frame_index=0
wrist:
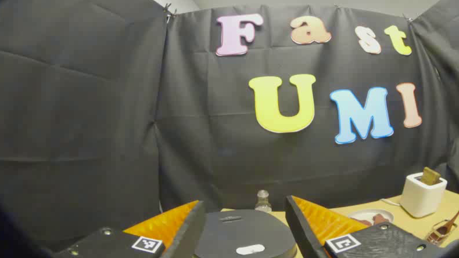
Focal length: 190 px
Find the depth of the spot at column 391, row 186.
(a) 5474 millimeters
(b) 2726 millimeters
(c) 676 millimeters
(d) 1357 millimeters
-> (c) 676 millimeters
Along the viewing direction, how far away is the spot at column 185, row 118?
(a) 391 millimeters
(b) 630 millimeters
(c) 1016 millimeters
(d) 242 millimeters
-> (c) 1016 millimeters
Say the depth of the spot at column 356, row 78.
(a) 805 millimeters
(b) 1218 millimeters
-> (a) 805 millimeters
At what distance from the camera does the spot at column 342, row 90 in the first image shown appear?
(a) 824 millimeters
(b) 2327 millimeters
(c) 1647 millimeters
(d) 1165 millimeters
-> (a) 824 millimeters
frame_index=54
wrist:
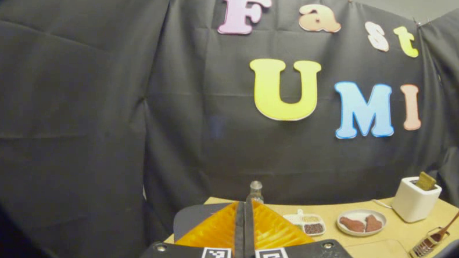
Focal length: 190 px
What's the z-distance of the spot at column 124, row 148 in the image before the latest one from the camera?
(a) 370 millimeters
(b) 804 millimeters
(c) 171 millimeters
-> (b) 804 millimeters
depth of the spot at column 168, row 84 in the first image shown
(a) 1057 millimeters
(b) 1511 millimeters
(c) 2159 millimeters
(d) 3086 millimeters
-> (a) 1057 millimeters
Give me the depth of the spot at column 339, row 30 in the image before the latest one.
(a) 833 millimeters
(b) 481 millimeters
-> (a) 833 millimeters
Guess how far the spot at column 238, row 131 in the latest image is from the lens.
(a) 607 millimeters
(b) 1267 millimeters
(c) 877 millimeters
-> (c) 877 millimeters
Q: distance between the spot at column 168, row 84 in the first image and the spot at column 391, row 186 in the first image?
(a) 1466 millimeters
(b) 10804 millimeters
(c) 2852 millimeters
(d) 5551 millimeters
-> (a) 1466 millimeters
